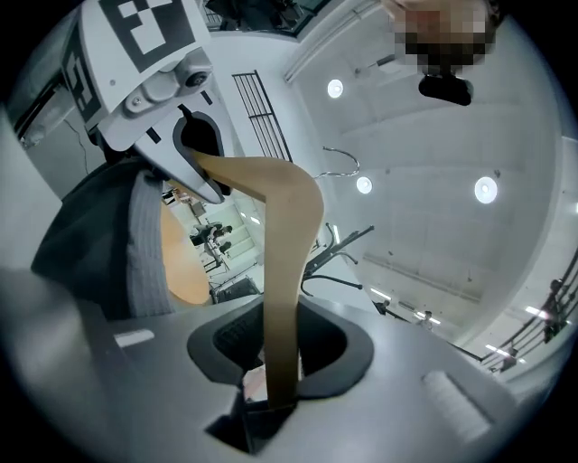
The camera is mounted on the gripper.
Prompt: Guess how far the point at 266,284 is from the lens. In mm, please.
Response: 93 mm

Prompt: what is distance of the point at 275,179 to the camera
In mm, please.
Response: 110 mm

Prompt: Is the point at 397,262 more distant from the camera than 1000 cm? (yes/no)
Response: no

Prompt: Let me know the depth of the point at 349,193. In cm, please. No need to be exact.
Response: 463 cm

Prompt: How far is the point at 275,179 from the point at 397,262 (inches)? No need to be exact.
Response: 239 in

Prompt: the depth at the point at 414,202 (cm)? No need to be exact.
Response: 316 cm

